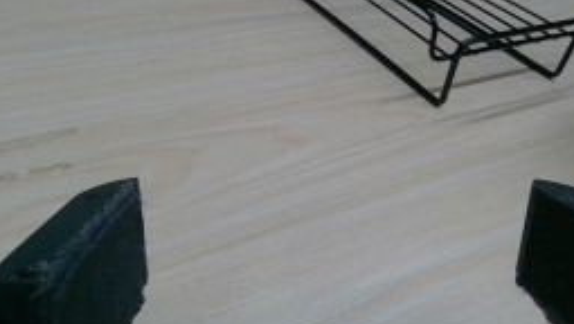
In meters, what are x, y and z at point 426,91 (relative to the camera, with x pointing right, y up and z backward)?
(0.087, 0.044, -0.305)

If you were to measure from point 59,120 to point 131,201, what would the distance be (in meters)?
0.193

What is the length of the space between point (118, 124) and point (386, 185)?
143 millimetres

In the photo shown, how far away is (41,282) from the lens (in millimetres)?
63

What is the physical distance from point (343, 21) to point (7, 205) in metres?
0.269

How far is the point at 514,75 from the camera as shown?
340mm

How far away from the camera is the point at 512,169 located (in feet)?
0.847

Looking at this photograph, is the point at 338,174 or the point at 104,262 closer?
the point at 104,262

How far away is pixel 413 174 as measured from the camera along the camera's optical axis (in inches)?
9.78

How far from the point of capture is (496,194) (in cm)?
24.3

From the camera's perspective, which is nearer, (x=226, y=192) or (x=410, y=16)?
(x=226, y=192)

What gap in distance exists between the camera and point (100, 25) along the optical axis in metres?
0.344

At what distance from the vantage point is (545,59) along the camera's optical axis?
0.361 metres

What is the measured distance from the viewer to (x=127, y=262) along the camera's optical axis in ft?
0.293

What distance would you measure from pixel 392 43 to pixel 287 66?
9.0cm

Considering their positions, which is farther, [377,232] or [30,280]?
[377,232]

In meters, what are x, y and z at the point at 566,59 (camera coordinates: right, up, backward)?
(0.193, 0.071, -0.337)
